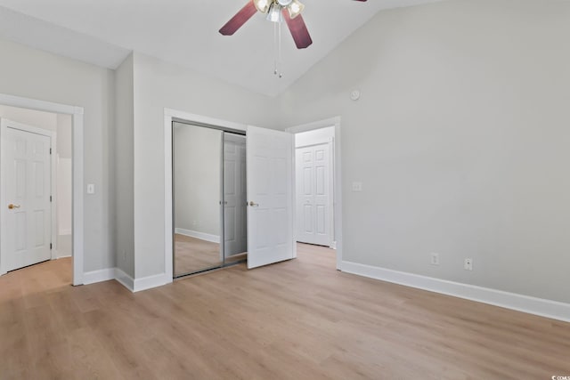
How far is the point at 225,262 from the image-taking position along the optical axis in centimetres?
421

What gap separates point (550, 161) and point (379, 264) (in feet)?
6.60

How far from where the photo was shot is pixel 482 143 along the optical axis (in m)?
2.82

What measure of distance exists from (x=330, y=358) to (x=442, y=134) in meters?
2.57

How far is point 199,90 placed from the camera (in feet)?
12.4

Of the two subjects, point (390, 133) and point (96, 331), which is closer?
point (96, 331)

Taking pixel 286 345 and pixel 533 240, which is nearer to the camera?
pixel 286 345

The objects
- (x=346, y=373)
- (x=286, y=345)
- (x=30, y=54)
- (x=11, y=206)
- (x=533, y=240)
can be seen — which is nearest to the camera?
(x=346, y=373)

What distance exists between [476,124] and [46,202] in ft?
20.1

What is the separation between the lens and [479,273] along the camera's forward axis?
2.84m

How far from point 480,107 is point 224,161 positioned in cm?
329

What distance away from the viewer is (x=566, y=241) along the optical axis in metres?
2.44

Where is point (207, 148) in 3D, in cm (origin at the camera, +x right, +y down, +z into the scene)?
(-116, -63, 412)

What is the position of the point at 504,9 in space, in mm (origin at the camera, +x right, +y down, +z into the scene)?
(2159, -1778, 2689)

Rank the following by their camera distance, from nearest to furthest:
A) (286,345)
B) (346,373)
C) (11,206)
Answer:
(346,373)
(286,345)
(11,206)

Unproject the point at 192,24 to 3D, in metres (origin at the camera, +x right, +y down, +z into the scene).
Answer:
(-1.03, -1.86, 3.06)

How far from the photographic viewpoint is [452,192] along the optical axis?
299 centimetres

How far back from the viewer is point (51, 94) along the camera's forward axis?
3184mm

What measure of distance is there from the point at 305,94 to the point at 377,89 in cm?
120

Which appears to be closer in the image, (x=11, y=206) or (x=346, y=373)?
(x=346, y=373)

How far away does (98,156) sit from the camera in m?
3.52

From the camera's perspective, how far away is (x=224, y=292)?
3.11 m

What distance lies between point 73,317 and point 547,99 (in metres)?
4.78
